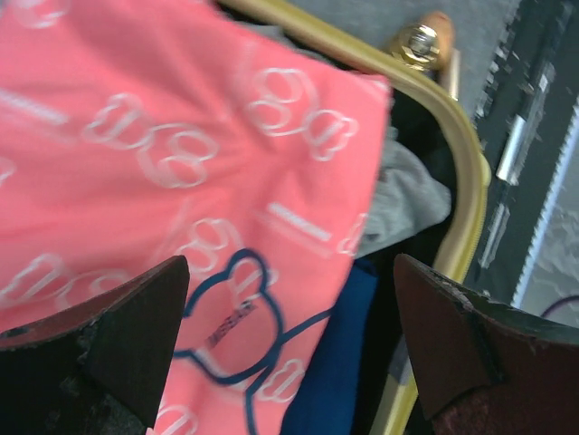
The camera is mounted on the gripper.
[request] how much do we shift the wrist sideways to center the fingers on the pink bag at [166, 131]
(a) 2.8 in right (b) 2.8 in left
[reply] b
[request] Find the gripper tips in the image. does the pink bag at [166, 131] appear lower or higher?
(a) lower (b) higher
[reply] b
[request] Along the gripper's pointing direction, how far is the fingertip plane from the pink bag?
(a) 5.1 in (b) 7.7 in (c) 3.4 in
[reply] c
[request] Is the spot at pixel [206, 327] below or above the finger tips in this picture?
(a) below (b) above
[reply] a
